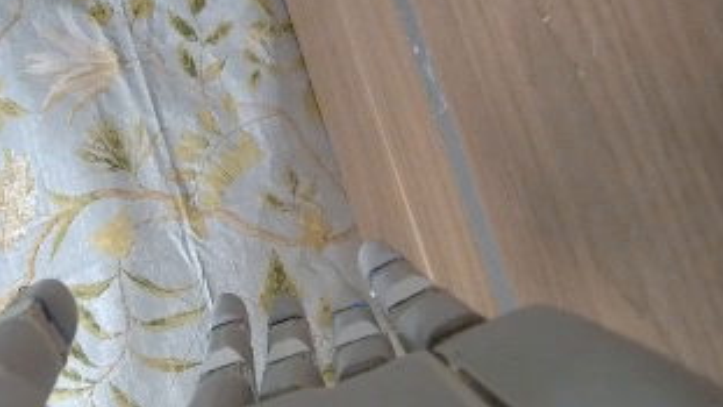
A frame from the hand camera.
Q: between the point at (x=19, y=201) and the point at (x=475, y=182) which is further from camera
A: The point at (x=19, y=201)
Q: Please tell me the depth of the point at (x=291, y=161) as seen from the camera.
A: Around 20.7 in
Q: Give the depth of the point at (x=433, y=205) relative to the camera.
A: Around 13.7 in
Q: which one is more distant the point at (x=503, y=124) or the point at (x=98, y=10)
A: The point at (x=98, y=10)
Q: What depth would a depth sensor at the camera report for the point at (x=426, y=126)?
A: Around 12.7 in
